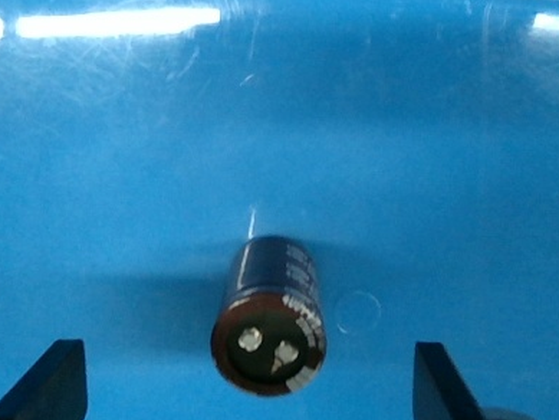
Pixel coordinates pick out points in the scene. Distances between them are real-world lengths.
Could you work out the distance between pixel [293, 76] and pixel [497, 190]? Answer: 7.7 cm
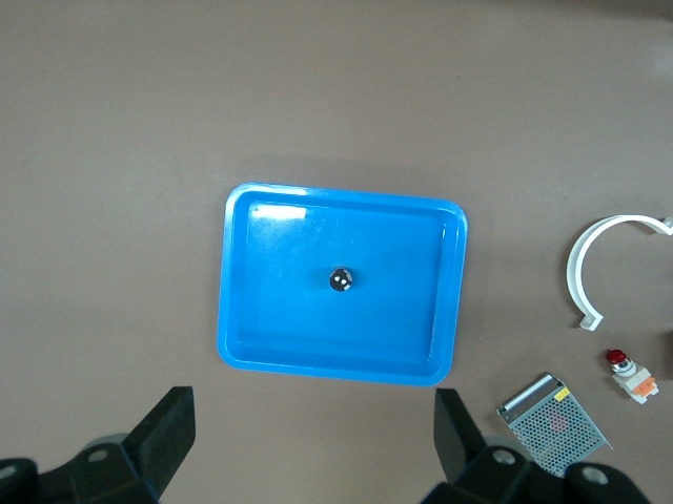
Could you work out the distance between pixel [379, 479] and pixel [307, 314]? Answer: 28.0 cm
